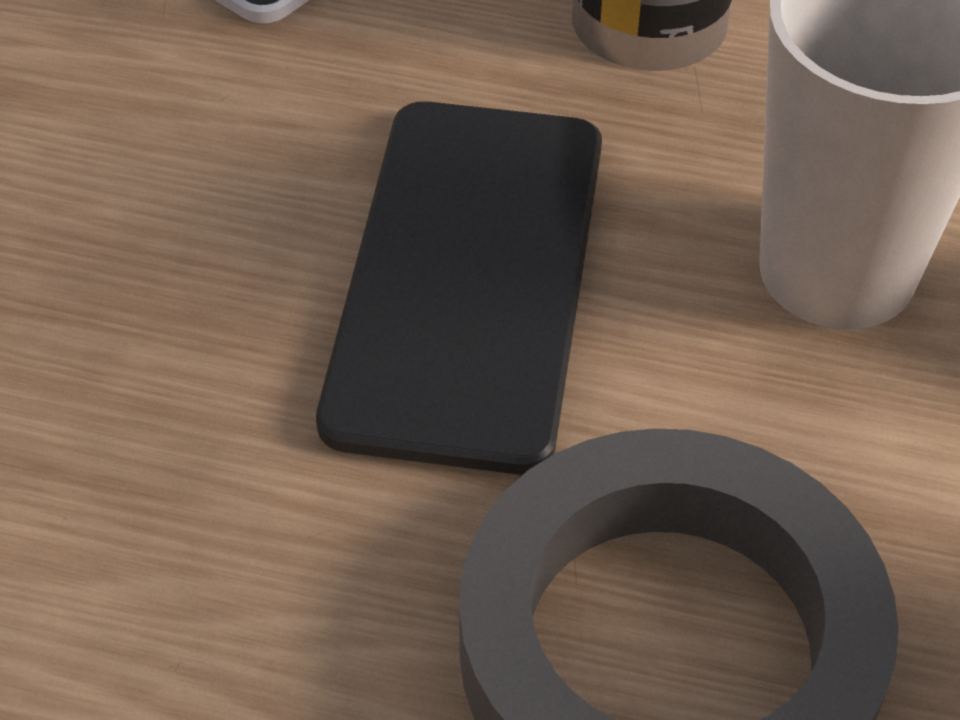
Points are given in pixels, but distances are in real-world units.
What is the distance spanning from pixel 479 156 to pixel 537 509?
0.153 m

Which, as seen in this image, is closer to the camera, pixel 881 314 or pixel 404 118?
pixel 881 314

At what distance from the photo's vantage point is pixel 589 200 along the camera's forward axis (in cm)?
57.1

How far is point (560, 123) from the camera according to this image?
593mm

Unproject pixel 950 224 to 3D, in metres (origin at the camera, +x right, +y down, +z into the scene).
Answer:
(0.154, -0.044, 0.576)

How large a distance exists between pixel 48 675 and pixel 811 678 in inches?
7.86

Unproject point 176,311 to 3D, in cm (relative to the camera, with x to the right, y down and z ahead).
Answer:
(-9.5, -1.5, 55.0)

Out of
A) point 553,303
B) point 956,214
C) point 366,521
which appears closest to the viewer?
point 366,521

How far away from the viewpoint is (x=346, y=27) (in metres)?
0.636

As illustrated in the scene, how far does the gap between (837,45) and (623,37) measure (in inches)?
4.16

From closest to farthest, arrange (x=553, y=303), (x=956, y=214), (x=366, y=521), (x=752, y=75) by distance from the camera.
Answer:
(x=366, y=521), (x=553, y=303), (x=956, y=214), (x=752, y=75)

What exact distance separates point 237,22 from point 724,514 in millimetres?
272

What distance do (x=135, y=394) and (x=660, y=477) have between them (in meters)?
0.161

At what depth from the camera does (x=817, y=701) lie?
0.439 metres

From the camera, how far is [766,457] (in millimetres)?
486

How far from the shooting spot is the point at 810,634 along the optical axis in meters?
0.474

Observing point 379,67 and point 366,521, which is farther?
point 379,67

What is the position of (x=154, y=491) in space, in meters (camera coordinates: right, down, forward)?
(-0.093, 0.038, 0.507)

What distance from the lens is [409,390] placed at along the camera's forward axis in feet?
1.706

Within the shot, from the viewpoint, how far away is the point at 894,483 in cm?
51.0

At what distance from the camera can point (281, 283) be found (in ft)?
1.829

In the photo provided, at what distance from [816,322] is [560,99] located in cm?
12.8
